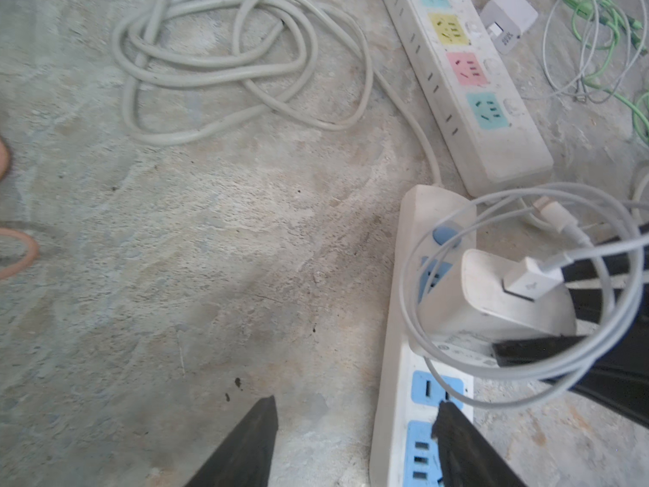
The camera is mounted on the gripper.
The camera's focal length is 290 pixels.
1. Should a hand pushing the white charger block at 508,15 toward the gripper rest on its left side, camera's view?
no
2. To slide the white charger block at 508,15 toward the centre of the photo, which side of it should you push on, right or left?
right
